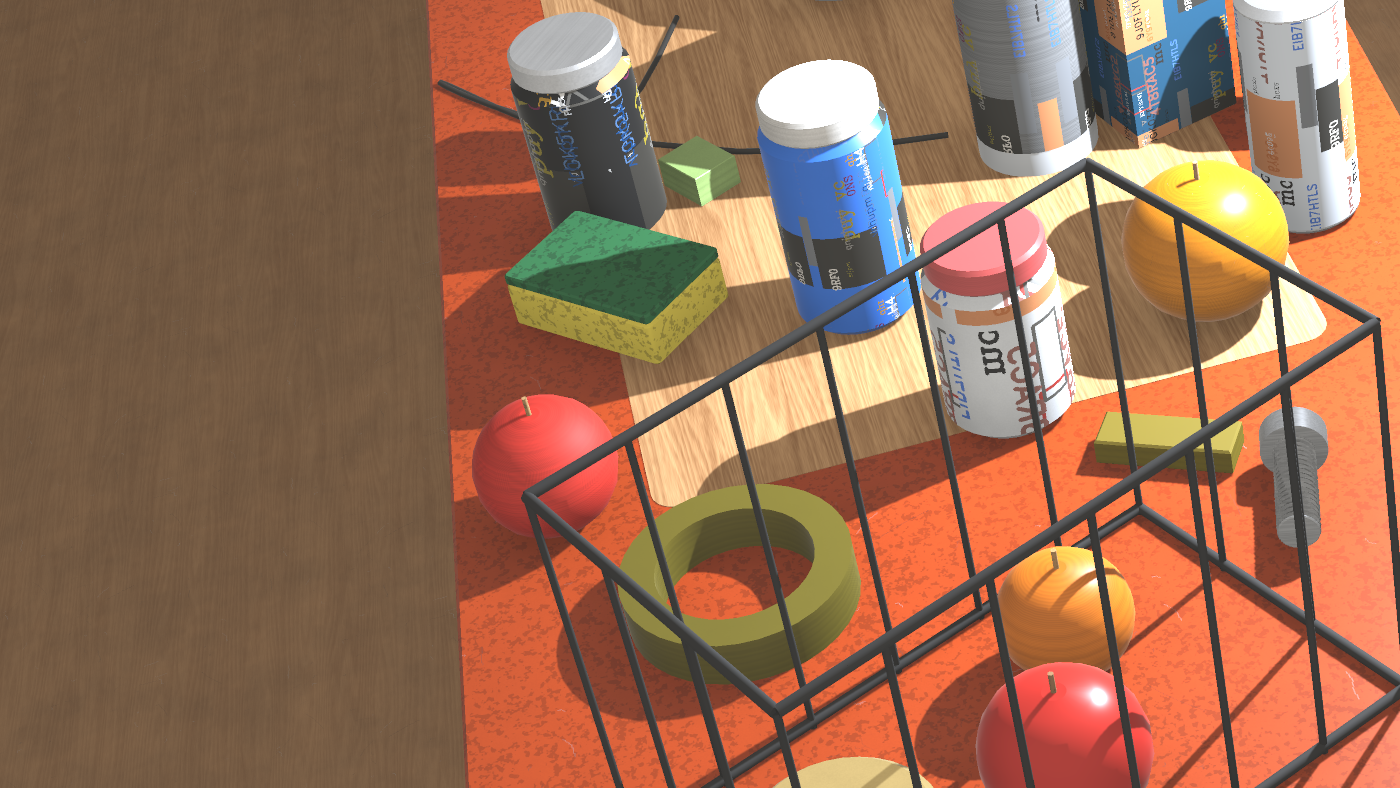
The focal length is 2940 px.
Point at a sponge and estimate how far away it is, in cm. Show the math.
Position in the image: (617, 286)
Edges: (524, 257), (710, 313)
Size in pixels = sqrt((710 - 524)^2 + (313 - 257)^2) = 194 px
True size ≈ 10.7 cm
Depth = focal length * true size / size in pixels = 2940 * 10.7 / 194 = 162.2 cm
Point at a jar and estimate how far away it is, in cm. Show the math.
Position in the image: (585, 121)
Edges: (555, 15), (608, 218)
Size in pixels = sqrt((608 - 555)^2 + (218 - 15)^2) = 210 px
True size ≈ 11.3 cm
Depth = focal length * true size / size in pixels = 2940 * 11.3 / 210 = 158.2 cm
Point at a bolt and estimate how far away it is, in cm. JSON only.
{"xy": [1309, 466], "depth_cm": 133.2}
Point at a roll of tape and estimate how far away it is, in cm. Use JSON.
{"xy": [732, 529], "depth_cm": 139.7}
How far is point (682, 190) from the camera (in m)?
1.646
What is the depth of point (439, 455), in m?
2.881
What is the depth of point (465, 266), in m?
1.641
